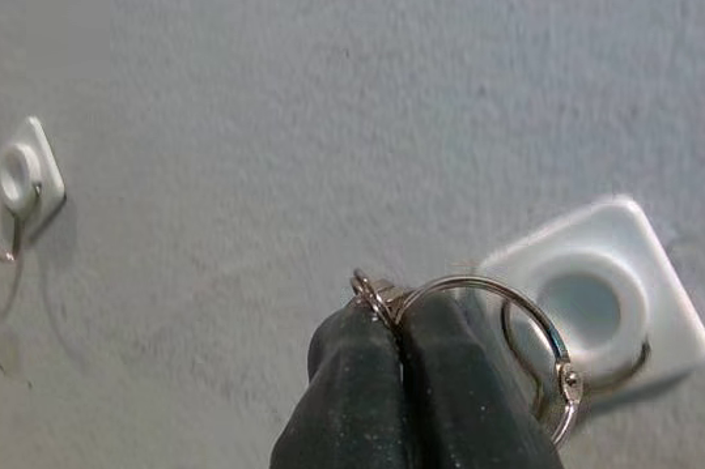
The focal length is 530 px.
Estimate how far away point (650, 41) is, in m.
0.10
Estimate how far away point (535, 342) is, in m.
0.12
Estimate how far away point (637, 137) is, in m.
0.10
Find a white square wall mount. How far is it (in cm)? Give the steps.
Location: (594, 268)
Opposite edges: (551, 223), (638, 390)
Apparent span = sqrt((638 - 551)^2 + (390 - 223)^2) = 188 px
Real span: about 3.7 cm
Depth = focal length * real span / apparent span = 530 * 3.7 / 188 = 10.4 cm
